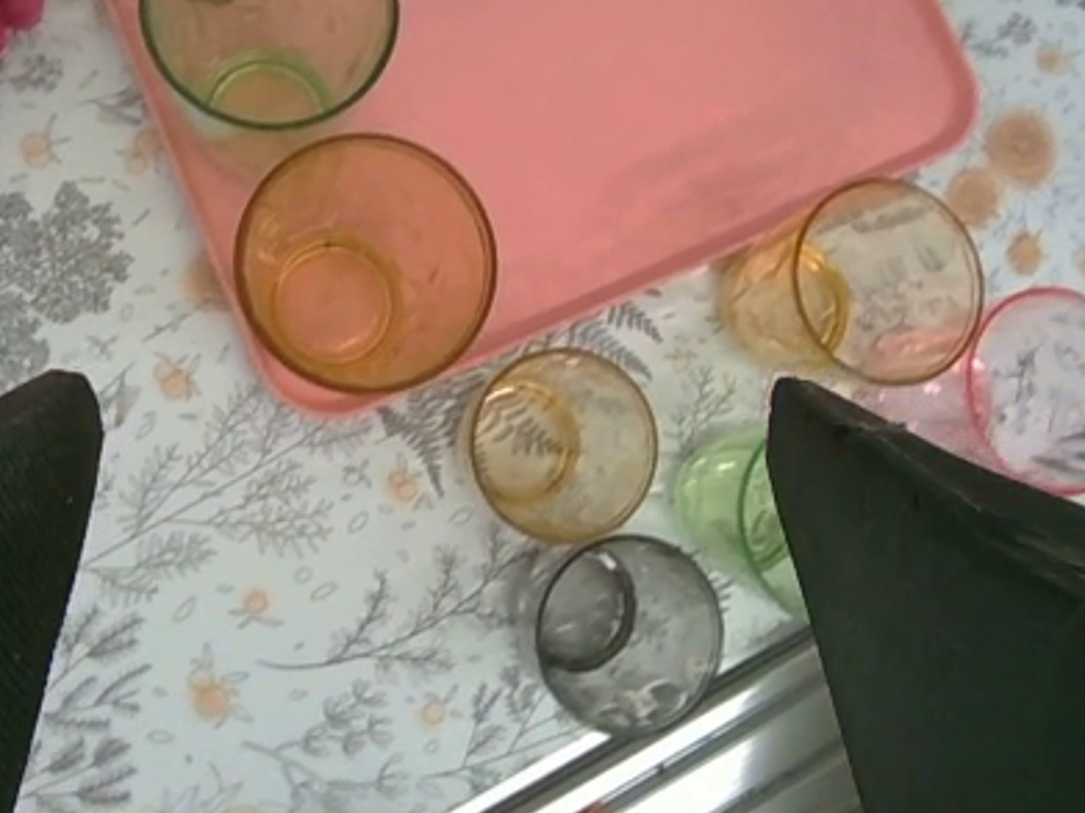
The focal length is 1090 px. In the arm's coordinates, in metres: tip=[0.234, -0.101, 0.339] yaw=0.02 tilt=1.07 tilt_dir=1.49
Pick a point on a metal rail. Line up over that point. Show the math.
Metal rail: at (764, 758)
Where the gripper would land: (310, 448)
Error right in the picture ~ 0.204 m
Error up in the picture ~ -0.137 m
Picture right, in the arm's axes = (cos(yaw), sin(yaw)) = (cos(0.02), sin(0.02)) = (1.000, 0.020)
Picture up, in the arm's axes = (-sin(yaw), cos(yaw)) = (-0.020, 1.000)
Move = error right * picture right + error up * picture up = 0.204 * (1.000, 0.020) + (-0.137) * (-0.020, 1.000) = (0.207, -0.133) m
Goal = tip + move = (0.234, -0.101) + (0.207, -0.133) = (0.441, -0.234) m
Distance to move = sqrt(0.207**2 + (-0.133)**2) = 0.246 m
Lined up already (within 0.02 m)? 0.246 >= 0.02, so no
